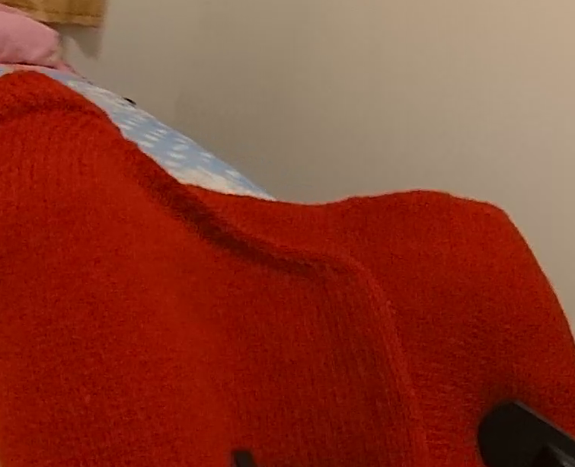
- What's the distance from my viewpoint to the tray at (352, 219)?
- I don't see any tray in this image.
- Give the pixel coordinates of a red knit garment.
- (200, 357)
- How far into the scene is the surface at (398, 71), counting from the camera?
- That's 144.7 centimetres.
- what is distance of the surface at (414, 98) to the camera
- 142.3 centimetres.
